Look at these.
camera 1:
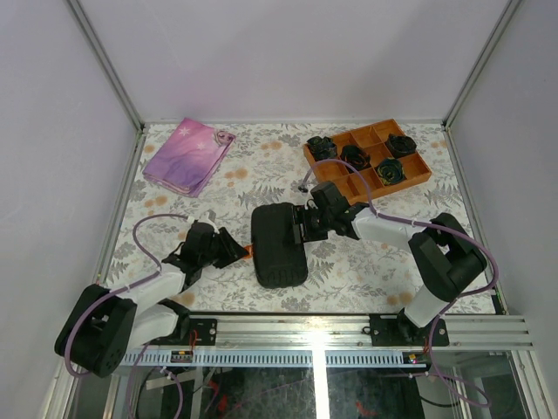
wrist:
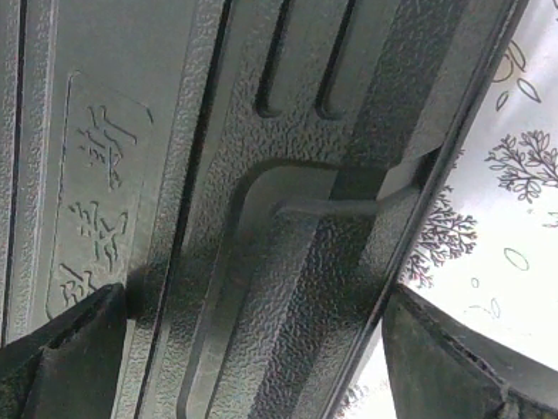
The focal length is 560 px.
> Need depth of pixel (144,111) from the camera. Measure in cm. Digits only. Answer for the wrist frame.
12.8
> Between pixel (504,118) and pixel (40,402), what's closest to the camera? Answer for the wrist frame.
pixel (40,402)
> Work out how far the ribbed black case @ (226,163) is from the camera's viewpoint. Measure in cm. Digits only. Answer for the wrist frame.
11.7
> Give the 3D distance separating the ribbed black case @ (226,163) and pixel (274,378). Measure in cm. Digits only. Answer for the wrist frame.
4.9
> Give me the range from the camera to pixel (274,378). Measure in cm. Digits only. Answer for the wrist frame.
12.4
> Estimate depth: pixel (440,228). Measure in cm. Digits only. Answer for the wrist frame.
14.5
